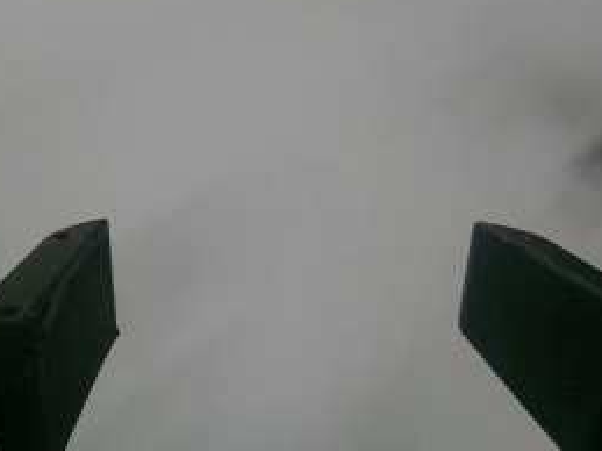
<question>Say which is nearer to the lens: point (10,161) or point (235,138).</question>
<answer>point (10,161)</answer>
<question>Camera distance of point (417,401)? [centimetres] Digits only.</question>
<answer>20.8</answer>
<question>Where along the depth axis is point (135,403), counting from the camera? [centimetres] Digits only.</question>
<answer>16.5</answer>
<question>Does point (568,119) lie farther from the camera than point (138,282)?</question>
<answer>yes</answer>
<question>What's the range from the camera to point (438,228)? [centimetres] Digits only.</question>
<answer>25.8</answer>
